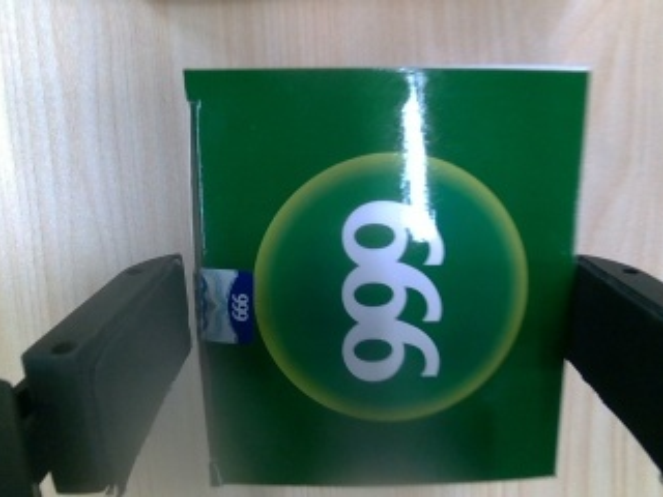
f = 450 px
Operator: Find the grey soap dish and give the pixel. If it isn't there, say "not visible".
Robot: not visible
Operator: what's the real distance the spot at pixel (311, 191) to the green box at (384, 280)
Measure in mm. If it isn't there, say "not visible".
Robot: It's about 20 millimetres.
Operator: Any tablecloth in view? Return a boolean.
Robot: False
